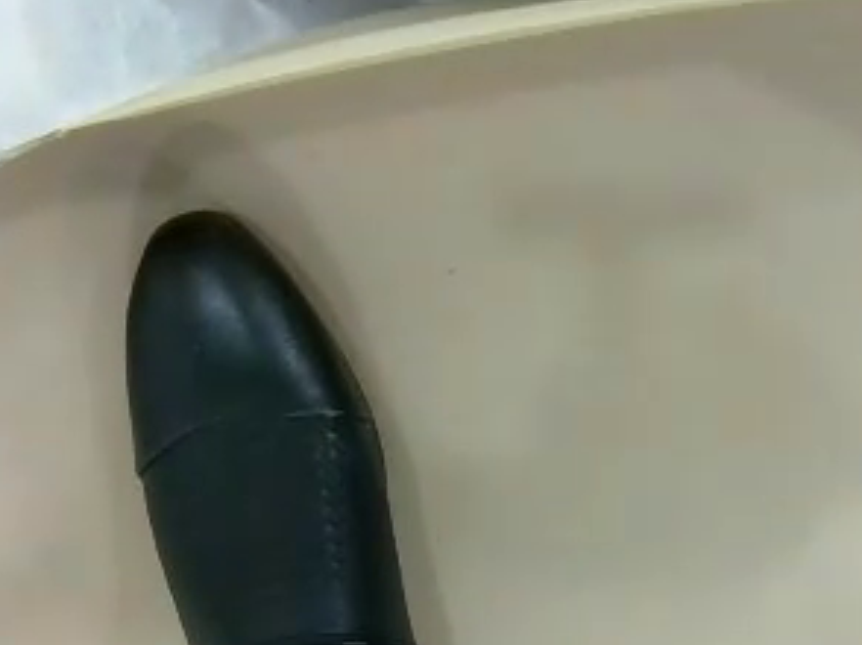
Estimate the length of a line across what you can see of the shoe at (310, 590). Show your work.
Physical span ≈ 7.5 cm
Opposite edges: (183, 621), (397, 569)
Span in pixels = √((397 − 183)² + (621 − 569)²) = 220 px
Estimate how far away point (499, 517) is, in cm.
39.1
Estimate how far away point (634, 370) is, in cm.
37.3
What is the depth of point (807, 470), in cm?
38.8
